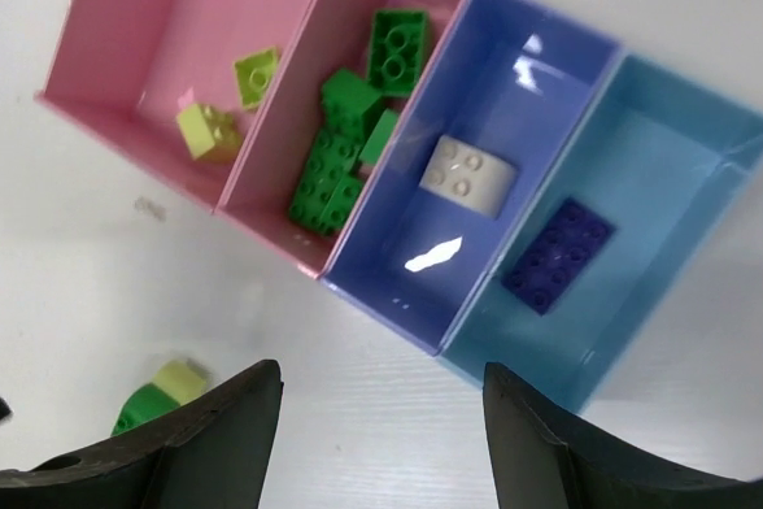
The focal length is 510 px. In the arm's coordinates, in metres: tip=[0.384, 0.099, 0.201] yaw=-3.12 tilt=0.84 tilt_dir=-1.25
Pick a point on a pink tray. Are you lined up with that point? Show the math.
Pink tray: pixel (135, 59)
Going straight down, the gripper lands at: (459, 329)
Offset right in the image ≈ -0.247 m
Offset up in the image ≈ 0.178 m
Image right, in the arm's axes = (cos(yaw), sin(yaw)) = (cos(-3.12), sin(-3.12)) = (-1.000, -0.022)
Image up, in the arm's axes = (-sin(yaw), cos(yaw)) = (0.022, -1.000)
Move = offset right * image right + offset up * image up = -0.247 * (-1.000, -0.022) + 0.178 * (0.022, -1.000) = (0.251, -0.173) m
New position = tip + move = (0.384, 0.099) + (0.251, -0.173) = (0.635, -0.074) m
Distance to move = sqrt(0.251^2 + (-0.173)^2) = 0.305 m
Lined up (within 0.02 m)? 0.305 >= 0.02, so no
